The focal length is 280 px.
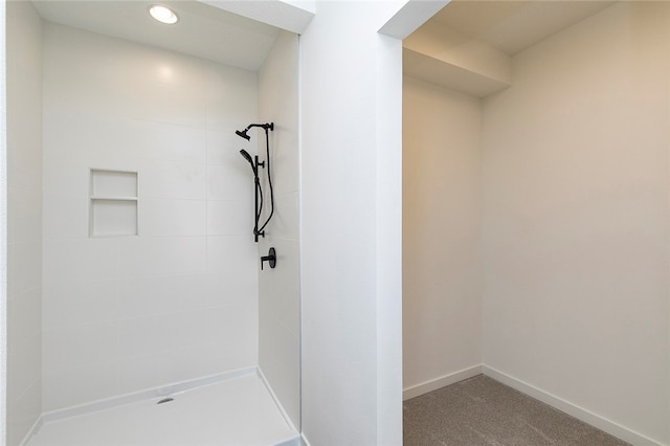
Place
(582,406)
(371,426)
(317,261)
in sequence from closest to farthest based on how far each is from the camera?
(371,426), (317,261), (582,406)

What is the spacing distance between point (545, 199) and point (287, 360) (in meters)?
2.08

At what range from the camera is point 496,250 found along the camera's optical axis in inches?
91.8

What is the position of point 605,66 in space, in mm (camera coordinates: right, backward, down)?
(1649, -1730, -954)

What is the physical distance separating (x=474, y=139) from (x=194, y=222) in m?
2.36

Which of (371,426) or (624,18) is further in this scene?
(624,18)

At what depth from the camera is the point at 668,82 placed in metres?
1.49

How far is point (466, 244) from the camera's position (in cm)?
236

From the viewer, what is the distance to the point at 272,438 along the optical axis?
161 cm

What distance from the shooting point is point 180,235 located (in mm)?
2102

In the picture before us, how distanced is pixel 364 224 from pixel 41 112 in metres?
2.09

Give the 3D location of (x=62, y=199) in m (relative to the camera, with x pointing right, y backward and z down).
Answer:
(-1.69, -1.76, -0.15)

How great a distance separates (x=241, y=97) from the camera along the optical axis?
7.59 ft

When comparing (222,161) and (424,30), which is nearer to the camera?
(424,30)

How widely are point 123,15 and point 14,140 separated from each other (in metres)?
0.95

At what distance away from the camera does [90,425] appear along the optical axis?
1.72 meters

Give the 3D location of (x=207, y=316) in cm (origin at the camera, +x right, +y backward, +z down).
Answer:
(-98, -220, 72)

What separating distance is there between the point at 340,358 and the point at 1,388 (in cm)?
102

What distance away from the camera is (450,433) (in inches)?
67.4

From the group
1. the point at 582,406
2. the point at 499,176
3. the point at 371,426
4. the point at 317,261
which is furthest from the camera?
the point at 499,176

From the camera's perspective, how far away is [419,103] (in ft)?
7.00

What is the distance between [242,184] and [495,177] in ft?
6.81

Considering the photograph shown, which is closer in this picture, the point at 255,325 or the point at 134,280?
the point at 134,280
